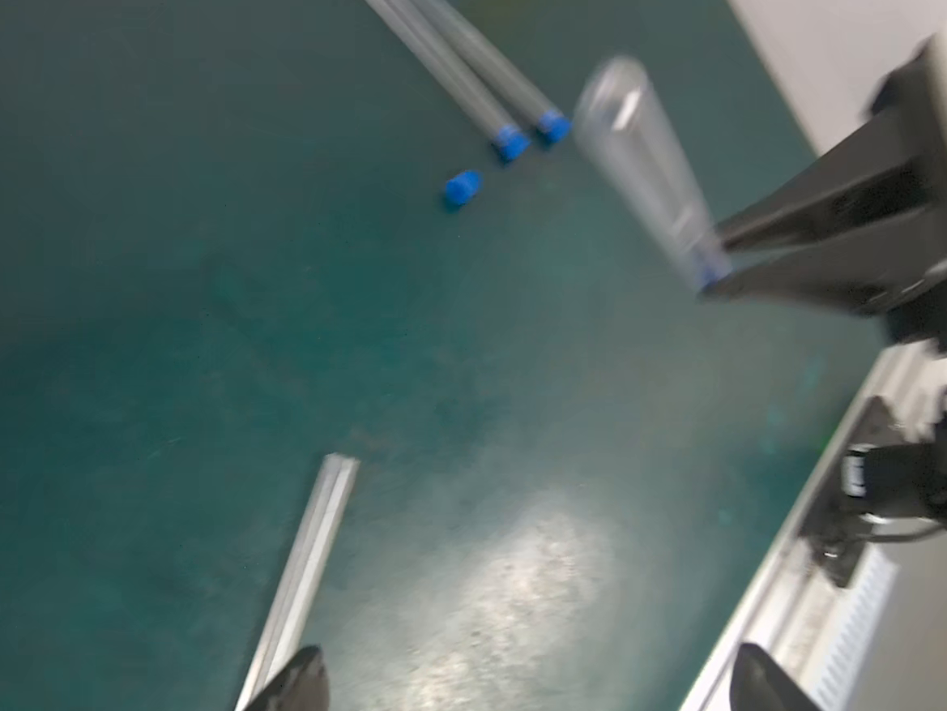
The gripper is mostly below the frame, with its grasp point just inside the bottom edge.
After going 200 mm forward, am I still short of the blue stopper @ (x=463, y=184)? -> yes
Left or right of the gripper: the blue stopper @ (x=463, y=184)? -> Easy: left.
